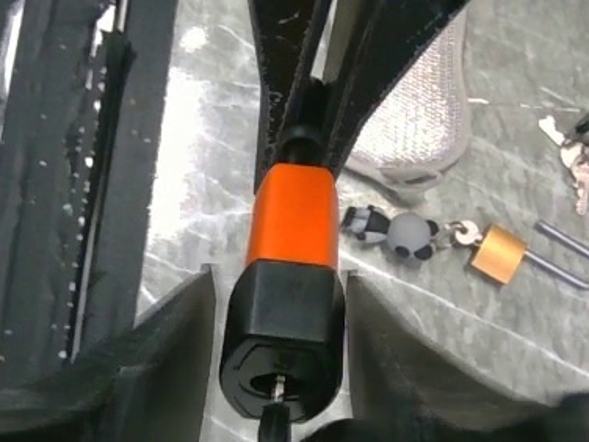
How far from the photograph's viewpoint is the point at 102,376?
8.7 centimetres

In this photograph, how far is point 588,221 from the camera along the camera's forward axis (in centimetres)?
39.2

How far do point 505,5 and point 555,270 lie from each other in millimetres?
183

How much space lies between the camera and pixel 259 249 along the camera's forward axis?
0.117 m

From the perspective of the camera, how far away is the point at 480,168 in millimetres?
398

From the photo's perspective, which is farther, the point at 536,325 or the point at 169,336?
the point at 536,325

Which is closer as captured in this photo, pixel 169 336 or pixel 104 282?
pixel 169 336

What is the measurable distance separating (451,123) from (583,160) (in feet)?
0.300

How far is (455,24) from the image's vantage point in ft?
1.317

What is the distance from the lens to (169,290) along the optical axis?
1.259 feet

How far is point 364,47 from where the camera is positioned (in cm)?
12.1

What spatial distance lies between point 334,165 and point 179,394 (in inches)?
2.57

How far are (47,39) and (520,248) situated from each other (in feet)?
1.102

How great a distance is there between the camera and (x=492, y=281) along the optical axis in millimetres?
385

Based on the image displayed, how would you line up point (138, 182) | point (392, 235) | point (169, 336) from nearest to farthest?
point (169, 336) → point (392, 235) → point (138, 182)

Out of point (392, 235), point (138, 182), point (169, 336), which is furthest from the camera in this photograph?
point (138, 182)

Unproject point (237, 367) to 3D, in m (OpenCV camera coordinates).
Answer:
(-0.011, 0.027, 0.116)

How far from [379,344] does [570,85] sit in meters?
0.369

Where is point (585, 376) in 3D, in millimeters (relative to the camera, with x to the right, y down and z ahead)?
(178, 96, 375)

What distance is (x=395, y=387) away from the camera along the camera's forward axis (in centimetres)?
8.3

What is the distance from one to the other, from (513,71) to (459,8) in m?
0.327

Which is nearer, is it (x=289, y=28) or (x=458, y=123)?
(x=289, y=28)

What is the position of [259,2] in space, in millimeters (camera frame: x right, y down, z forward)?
(-7, -41, 115)
